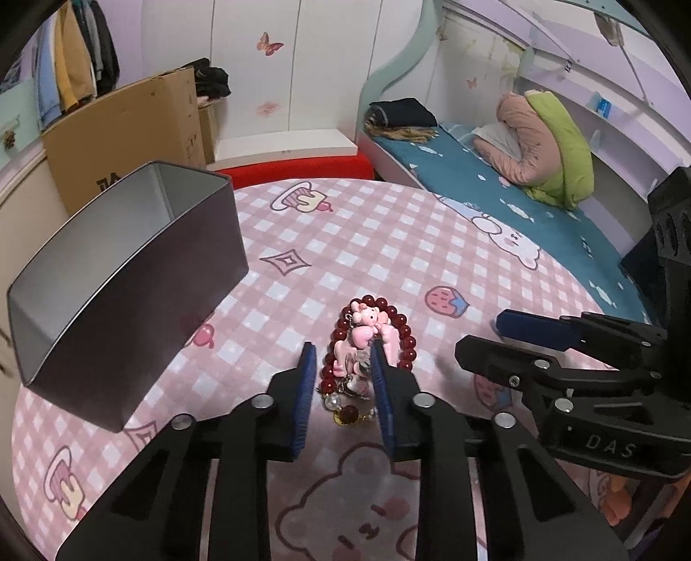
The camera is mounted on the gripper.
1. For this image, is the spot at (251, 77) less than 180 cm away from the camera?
Yes
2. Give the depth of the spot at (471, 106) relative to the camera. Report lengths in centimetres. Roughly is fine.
Roughly 132 cm
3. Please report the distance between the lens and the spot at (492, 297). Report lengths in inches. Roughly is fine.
Roughly 7 in
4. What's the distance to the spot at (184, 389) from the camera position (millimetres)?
Roughly 117 mm
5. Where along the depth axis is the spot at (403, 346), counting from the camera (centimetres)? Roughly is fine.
Roughly 14 cm
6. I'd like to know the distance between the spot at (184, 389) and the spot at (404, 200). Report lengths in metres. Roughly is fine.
Roughly 0.24 m
